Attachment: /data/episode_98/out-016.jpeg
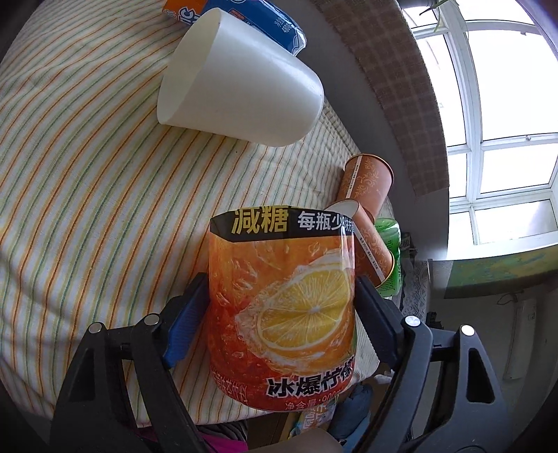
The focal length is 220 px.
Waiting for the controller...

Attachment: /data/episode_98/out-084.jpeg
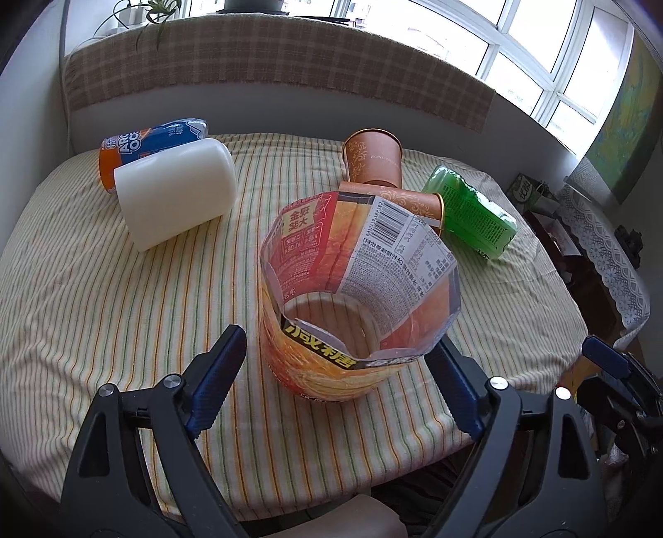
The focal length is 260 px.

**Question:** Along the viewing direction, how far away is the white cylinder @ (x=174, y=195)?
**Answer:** 15.0 centimetres from the camera.

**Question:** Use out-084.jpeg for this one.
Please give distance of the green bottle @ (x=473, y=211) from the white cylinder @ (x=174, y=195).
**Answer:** The distance is about 27.8 centimetres.

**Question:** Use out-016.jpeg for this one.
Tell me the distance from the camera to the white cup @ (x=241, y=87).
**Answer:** The camera is 8.1 centimetres from the white cup @ (x=241, y=87).

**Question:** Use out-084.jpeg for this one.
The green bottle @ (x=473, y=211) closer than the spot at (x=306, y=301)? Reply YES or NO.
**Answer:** NO

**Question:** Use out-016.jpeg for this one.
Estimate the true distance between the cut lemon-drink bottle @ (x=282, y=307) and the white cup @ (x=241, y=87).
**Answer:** Best guess: 9.5 centimetres.

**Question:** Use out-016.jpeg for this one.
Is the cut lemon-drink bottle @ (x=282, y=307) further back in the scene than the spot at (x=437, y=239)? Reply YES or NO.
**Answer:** NO

